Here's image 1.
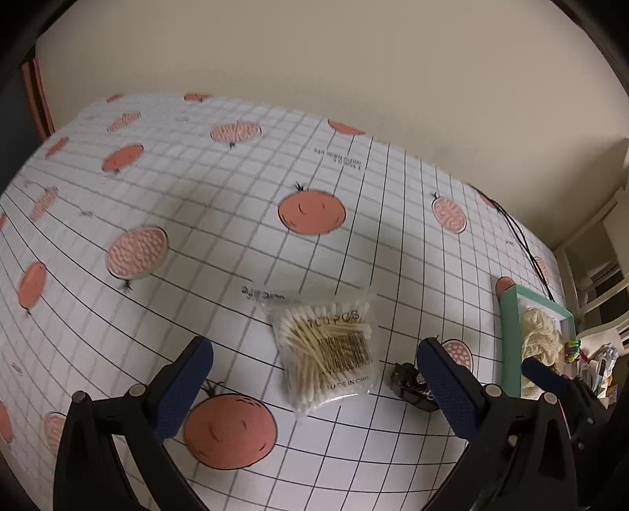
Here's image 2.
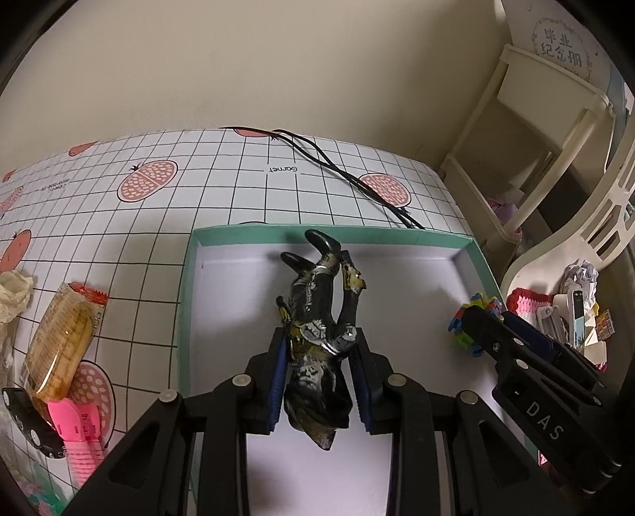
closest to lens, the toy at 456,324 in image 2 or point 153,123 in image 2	The toy at 456,324 in image 2
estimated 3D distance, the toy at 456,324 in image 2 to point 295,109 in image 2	35.3 centimetres
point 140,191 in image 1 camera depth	21.3 centimetres
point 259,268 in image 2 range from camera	15.9 centimetres
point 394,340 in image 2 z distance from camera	15.2 centimetres
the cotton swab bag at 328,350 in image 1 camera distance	15.4 centimetres
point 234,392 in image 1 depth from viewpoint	15.2 centimetres
